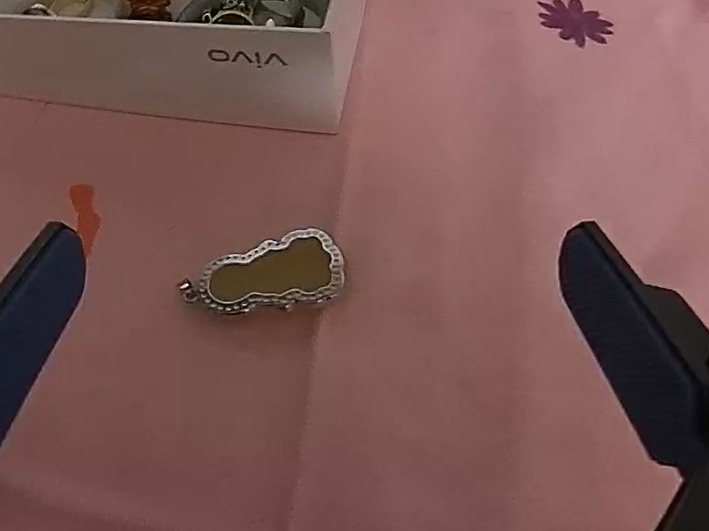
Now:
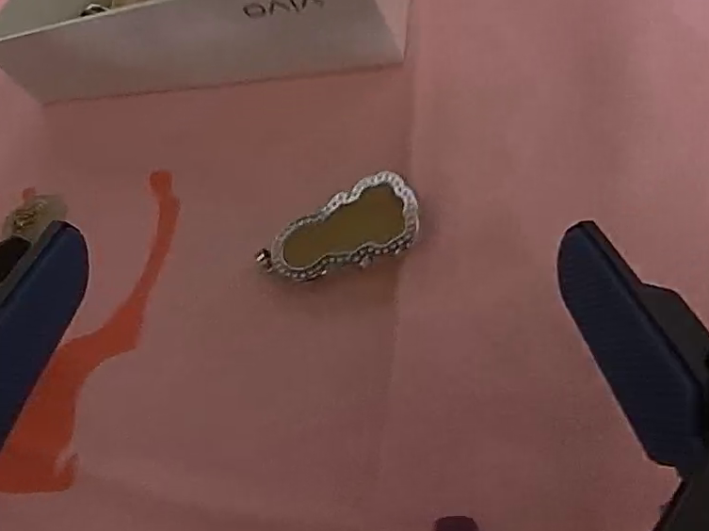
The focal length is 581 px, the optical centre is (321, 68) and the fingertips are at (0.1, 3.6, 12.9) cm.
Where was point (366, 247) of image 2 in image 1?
[293, 292]
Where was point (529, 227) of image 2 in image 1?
[444, 298]
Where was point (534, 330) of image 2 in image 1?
[442, 386]
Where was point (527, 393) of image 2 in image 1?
[434, 437]
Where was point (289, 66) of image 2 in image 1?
[229, 114]
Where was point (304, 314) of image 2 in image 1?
[224, 346]
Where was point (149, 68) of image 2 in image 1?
[89, 82]
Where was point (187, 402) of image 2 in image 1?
[96, 415]
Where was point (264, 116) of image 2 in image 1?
[196, 155]
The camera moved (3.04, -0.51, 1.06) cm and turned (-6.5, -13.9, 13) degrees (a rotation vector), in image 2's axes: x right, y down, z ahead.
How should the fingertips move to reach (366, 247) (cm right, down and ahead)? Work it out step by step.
Match in image 1: (293, 292)
Lens distortion: small
Without the rotation = (293, 292) rotated by (6.5, 13.9, -13) degrees = (477, 209)
Disparity in x = 477 - 366 = 111 px
Pixels from centre = 477 - 321 = 156 px
Depth = (focal length * move right - pixels from centre * move ahead) / disparity = (581 * 3.04 - 156 * 1.06) / 111 = (1766.24 - 165.36) / 111 = 1600.88 / 111 = 14.4 cm
Right of the camera ~ 1.2 cm
Down from the camera ~ 4.6 cm
From the fingertips = (right, down, depth) - fingertips = (1.2, 4.6, 14.4) - (0.1, 3.6, 12.9) = (1.1, 1.0, 1.5) cm
If I closed now, would that point be between the fingertips? maybe
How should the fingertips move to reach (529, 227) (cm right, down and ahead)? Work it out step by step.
Match in image 1: (444, 298)
Lens distortion: large, but it mostly cancels out here
Without the rotation = (444, 298) rotated by (6.5, 13.9, -13) degrees = (640, 191)
Disparity in x = 640 - 529 = 111 px
Pixels from centre = 640 - 321 = 319 px
Depth = (focal length * move right - pixels from centre * move ahead) / disparity = (581 * 3.04 - 319 * 1.06) / 111 = (1766.24 - 338.14) / 111 = 1428.1 / 111 = 12.9 cm
Right of the camera ~ 5.0 cm
Down from the camera ~ 3.8 cm
From the fingertips = (right, down, depth) - fingertips = (5.0, 3.8, 12.9) - (0.1, 3.6, 12.9) = (4.9, 0.2, 0.0) cm
If I closed now, would that point be between the fingertips? maybe
